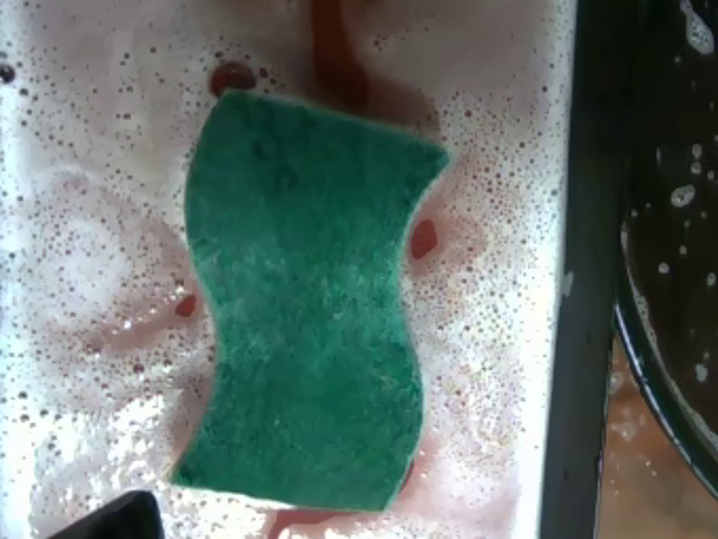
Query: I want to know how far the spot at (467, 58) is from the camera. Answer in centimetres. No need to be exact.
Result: 22 centimetres
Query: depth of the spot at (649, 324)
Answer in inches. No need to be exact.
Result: 9 inches
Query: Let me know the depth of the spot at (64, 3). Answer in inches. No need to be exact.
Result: 8 inches
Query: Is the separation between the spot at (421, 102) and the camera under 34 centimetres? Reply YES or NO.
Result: YES
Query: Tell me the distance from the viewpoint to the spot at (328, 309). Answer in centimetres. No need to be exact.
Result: 20 centimetres
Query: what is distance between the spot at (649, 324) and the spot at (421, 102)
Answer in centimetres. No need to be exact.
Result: 11 centimetres
